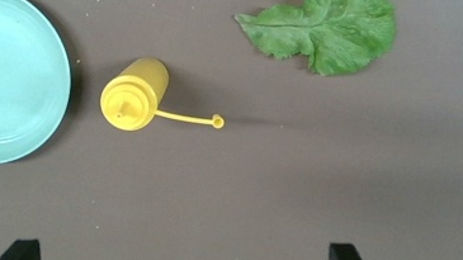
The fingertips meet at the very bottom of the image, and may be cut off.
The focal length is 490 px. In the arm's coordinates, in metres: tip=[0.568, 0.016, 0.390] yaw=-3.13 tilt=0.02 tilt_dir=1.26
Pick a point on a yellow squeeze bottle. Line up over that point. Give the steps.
Yellow squeeze bottle: pixel (132, 95)
Spot straight below the gripper: (210, 81)
Error right in the image: about -0.061 m
Error up in the image: about 0.012 m, after correcting for the viewing angle (in raw pixels, the point is below the landing spot)
Image right, in the arm's axes = (cos(yaw), sin(yaw)) = (cos(-3.13), sin(-3.13)) = (-1.000, -0.012)
Image up, in the arm's axes = (-sin(yaw), cos(yaw)) = (0.012, -1.000)
Move = error right * image right + error up * image up = -0.061 * (-1.000, -0.012) + 0.012 * (0.012, -1.000) = (0.061, -0.011) m
Target = tip + move = (0.568, 0.016) + (0.061, -0.011) = (0.629, 0.005) m
Length of the move = sqrt(0.061^2 + (-0.011)^2) = 0.062 m
Lined up before the move (within 0.02 m)? 0.062 >= 0.02, so no
